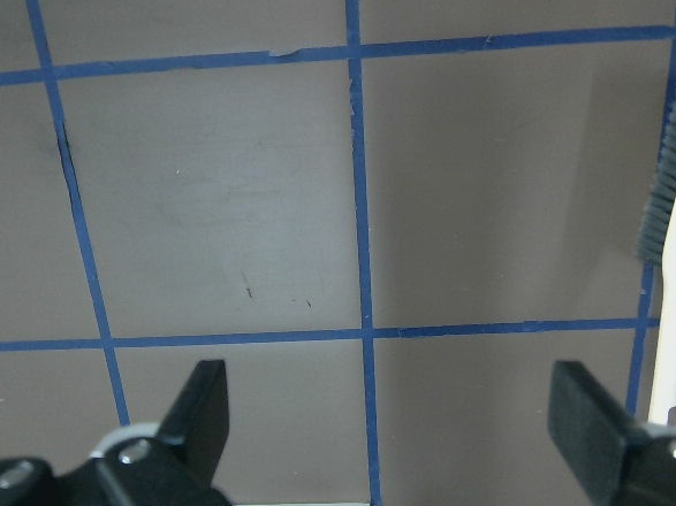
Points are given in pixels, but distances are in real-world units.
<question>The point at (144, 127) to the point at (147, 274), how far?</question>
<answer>It comes to 12.5 cm.</answer>
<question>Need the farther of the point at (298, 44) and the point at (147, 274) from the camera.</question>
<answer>Farther: the point at (147, 274)</answer>
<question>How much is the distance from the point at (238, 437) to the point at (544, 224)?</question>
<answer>roughly 33.5 cm</answer>
